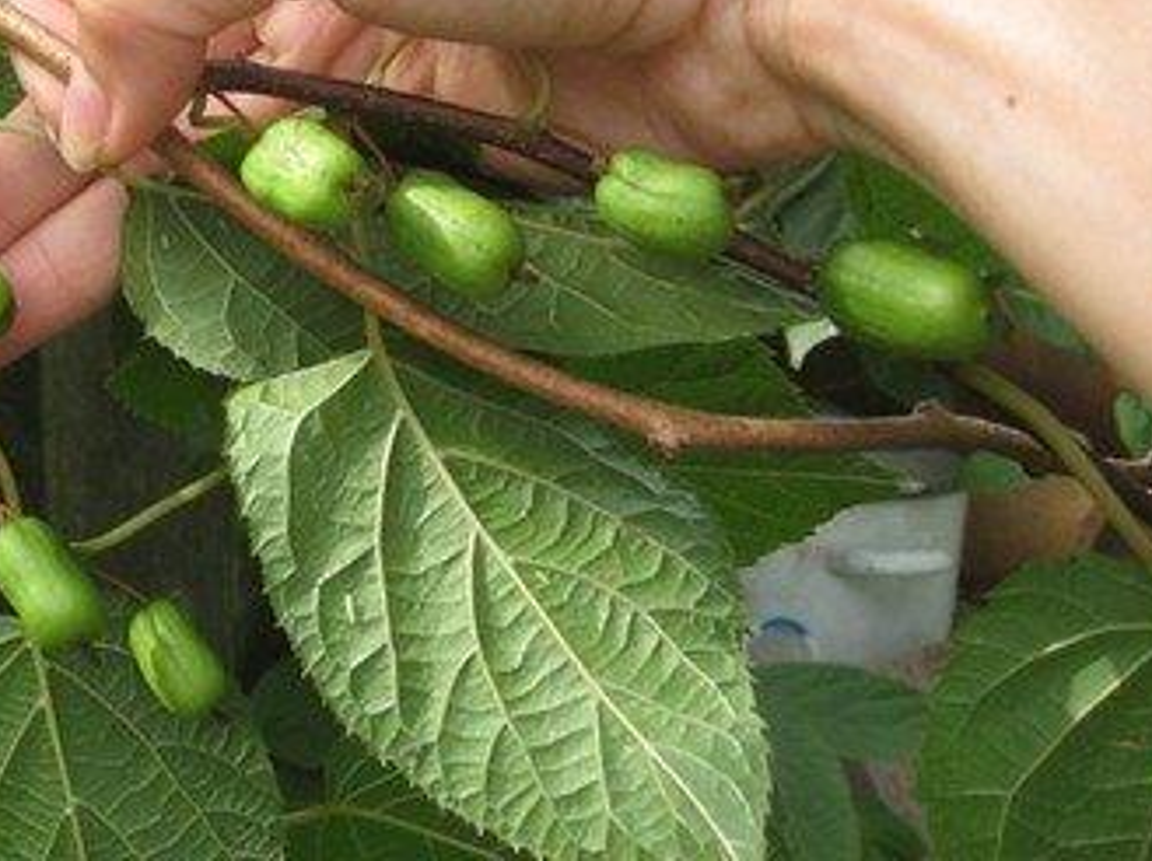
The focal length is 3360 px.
point (365, 523) range from camera: 52.6 centimetres
depth to the fruit stem at (379, 292): 53.6 centimetres
the large green leaf at (533, 313) distance from lens: 54.4 centimetres
range to the unripe fruit at (905, 299): 52.2 centimetres
estimated depth of point (572, 271): 54.7 centimetres
point (901, 306) depth value: 52.2 centimetres
